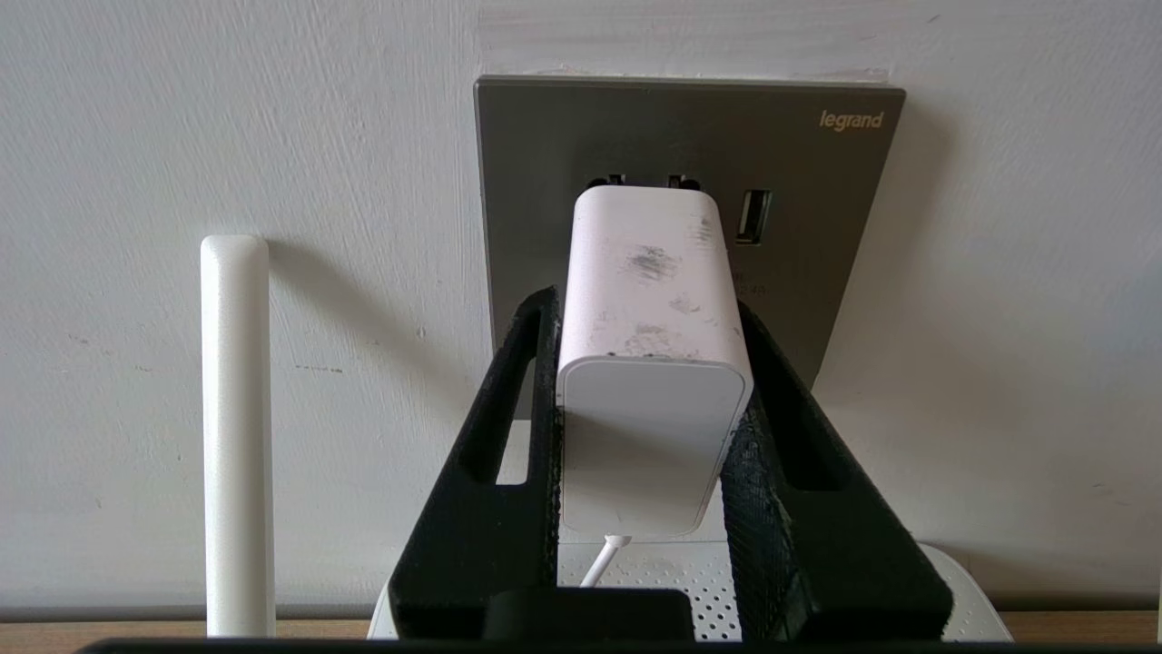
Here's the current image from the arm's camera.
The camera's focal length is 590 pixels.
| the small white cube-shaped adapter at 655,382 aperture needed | 2.9 centimeters |
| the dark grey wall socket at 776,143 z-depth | 12.3 centimeters |
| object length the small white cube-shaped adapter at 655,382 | 7.0 centimeters |
